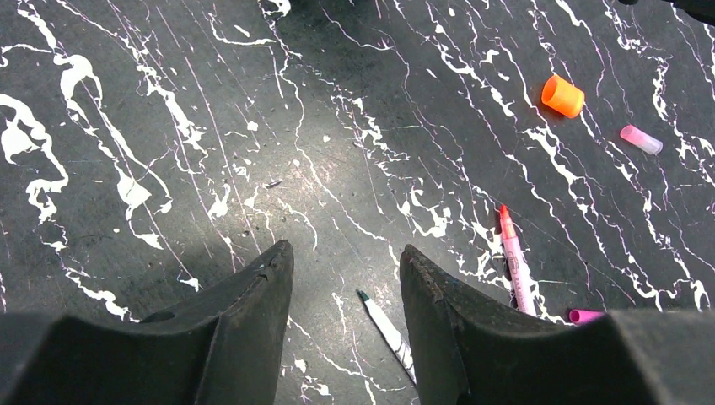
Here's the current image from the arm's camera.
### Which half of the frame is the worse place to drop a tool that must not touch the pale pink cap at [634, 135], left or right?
Right

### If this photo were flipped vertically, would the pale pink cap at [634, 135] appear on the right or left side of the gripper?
Right

